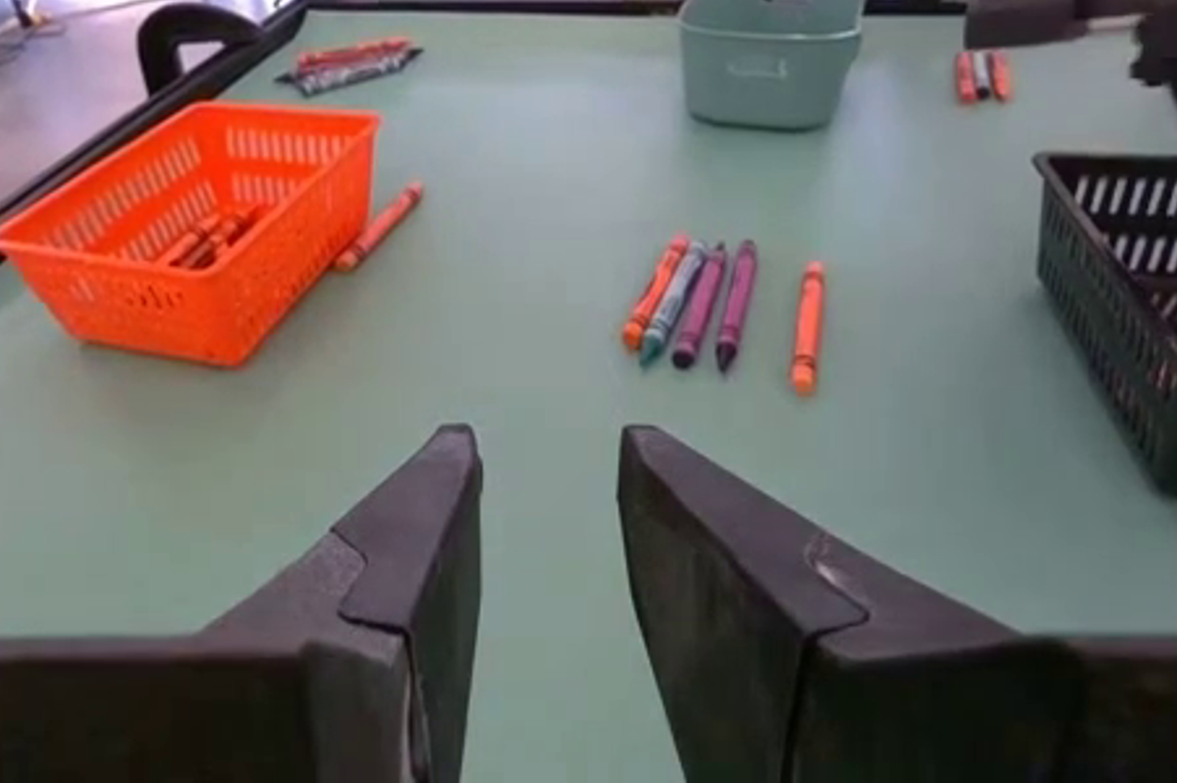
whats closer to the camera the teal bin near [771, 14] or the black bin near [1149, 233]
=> black bin
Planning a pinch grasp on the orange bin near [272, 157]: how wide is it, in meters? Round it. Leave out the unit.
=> 0.16
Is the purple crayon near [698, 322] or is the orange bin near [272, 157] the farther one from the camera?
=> orange bin
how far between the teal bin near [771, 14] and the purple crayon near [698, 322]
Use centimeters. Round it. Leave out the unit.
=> 34
